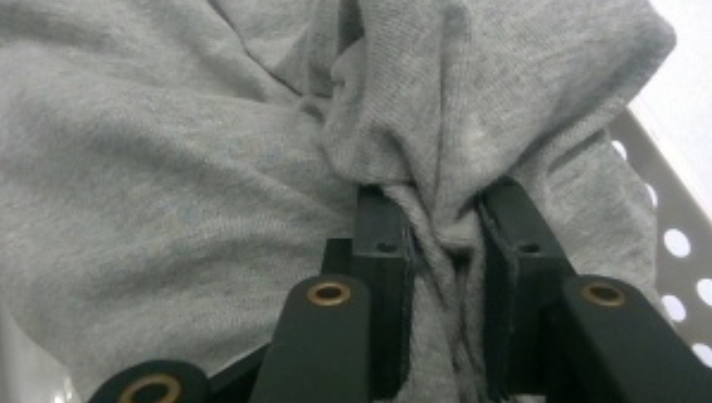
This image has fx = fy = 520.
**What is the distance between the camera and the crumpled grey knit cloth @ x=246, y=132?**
It's 0.138 meters away.

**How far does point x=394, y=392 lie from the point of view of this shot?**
About 0.082 meters from the camera.

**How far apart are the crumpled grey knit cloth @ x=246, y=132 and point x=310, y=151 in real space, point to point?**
Somewhere around 0.019 meters.

